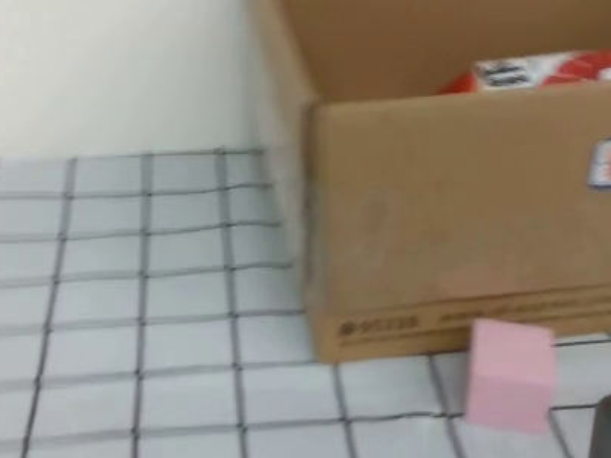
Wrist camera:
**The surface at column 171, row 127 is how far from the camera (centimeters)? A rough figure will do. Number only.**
60

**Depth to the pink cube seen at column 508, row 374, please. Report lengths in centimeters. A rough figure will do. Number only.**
41

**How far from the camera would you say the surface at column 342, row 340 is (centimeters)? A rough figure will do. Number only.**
44

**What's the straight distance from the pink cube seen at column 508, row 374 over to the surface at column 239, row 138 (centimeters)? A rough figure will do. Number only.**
28

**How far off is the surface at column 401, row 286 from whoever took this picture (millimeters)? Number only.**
423

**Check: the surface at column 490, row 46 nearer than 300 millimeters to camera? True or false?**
false

